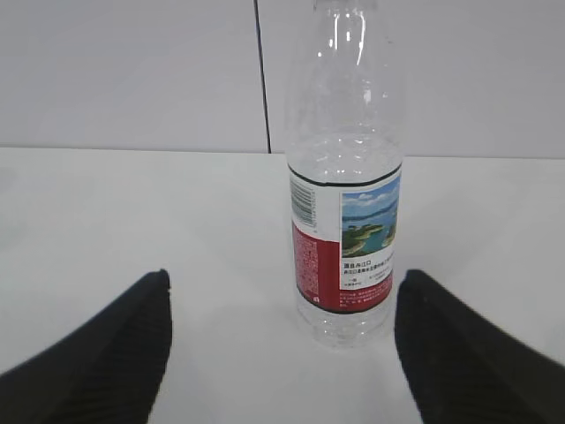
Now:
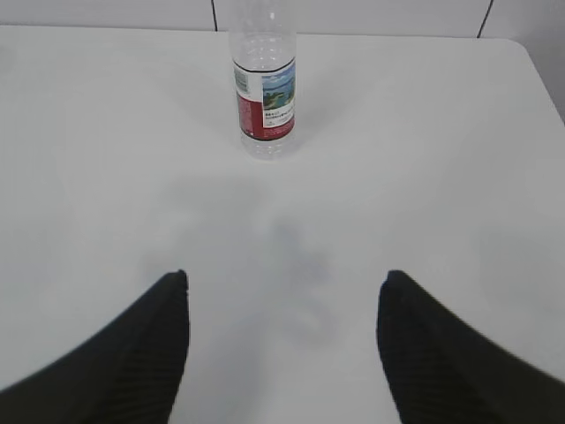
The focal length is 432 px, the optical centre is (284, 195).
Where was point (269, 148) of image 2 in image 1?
[347, 328]
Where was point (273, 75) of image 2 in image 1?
[363, 192]
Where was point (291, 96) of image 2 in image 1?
[392, 235]
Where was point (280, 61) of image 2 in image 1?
[376, 170]
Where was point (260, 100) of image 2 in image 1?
[337, 238]
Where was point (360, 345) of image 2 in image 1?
out of view
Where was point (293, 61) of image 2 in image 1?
[399, 171]
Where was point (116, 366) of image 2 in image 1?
on the gripper
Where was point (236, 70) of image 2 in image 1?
[294, 185]
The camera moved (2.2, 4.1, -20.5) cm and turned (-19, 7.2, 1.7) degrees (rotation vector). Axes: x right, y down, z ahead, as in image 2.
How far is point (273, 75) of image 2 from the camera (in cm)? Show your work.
Same point in image 1: (363, 192)
Lens distortion: small
Without the rotation = (363, 192) rotated by (19, -7.2, -1.7) degrees = (308, 42)
Parallax in x = 308 - 273 = 35 px
Pixels from centre = 308 - 284 = 24 px
Depth = (focal length * move right - pixels from centre * move ahead) / parallax = (432 * 2.2 - 24 * (-20.5)) / 35 = (950.4 - (-492)) / 35 = 1442.4 / 35 = 41.2 cm
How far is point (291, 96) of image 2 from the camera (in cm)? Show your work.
Same point in image 1: (392, 235)
Lens distortion: small
Without the rotation = (392, 235) rotated by (19, -7.2, -1.7) degrees = (336, 88)
Parallax in x = 336 - 291 = 45 px
Pixels from centre = 336 - 284 = 52 px
Depth = (focal length * move right - pixels from centre * move ahead) / parallax = (432 * 2.2 - 52 * (-20.5)) / 45 = (950.4 - (-1066)) / 45 = 2016.4 / 45 = 44.8 cm
